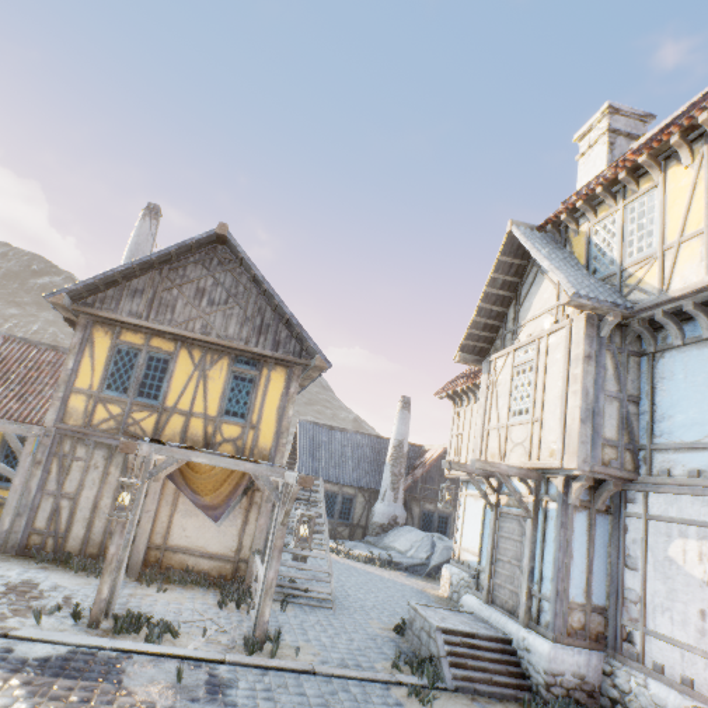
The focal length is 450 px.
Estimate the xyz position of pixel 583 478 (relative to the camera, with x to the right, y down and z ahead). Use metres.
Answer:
(4.11, 2.29, 8.40)

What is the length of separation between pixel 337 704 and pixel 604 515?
19.4 ft

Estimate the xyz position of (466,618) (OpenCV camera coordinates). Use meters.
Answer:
(2.31, 5.59, 9.40)

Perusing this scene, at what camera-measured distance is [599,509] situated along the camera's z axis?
8623 mm

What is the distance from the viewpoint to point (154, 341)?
11432 mm

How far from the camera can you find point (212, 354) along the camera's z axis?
11800mm

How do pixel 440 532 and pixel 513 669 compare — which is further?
pixel 440 532

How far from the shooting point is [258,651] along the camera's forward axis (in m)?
7.24

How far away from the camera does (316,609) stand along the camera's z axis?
10.4 meters

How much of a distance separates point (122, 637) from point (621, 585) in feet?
27.7

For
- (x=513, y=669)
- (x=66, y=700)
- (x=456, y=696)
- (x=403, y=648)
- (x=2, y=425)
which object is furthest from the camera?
(x=2, y=425)

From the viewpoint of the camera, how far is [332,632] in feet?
29.4

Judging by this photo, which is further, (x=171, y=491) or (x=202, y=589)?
(x=171, y=491)

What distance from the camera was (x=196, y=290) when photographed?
465 inches

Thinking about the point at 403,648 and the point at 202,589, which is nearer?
the point at 403,648

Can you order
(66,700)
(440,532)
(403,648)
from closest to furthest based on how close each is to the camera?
(66,700)
(403,648)
(440,532)

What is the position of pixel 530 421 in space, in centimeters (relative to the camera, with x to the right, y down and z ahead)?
(372, 147, 990)

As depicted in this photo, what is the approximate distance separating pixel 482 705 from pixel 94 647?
6064 mm

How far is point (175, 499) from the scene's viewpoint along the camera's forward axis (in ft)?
35.1

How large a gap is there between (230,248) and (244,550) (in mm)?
7951

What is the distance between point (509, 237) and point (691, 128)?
4.05 meters

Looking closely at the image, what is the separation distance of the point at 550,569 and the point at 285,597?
5931 mm

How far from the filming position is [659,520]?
7791 mm
